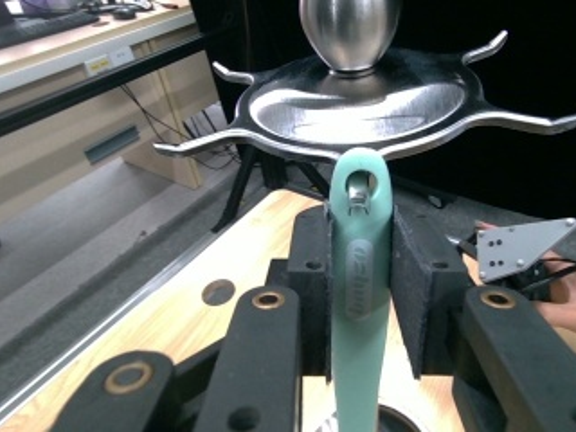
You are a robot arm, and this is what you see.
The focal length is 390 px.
camera-to-spot at pixel (128, 27) distance: 138.1 centimetres
depth of the spot at pixel (38, 168): 131.4 centimetres
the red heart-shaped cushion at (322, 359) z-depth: no red heart-shaped cushion in this image
can see the handle: YES
